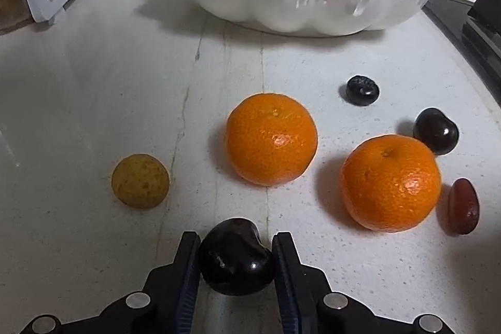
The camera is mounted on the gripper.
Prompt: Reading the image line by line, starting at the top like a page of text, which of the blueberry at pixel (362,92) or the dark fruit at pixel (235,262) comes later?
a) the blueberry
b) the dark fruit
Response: b

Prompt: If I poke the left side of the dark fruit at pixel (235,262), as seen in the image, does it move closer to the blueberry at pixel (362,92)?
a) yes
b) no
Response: a

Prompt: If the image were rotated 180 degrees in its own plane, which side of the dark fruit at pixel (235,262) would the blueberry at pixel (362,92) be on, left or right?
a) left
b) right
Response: a

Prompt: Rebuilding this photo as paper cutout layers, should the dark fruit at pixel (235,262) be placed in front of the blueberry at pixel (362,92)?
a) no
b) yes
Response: b

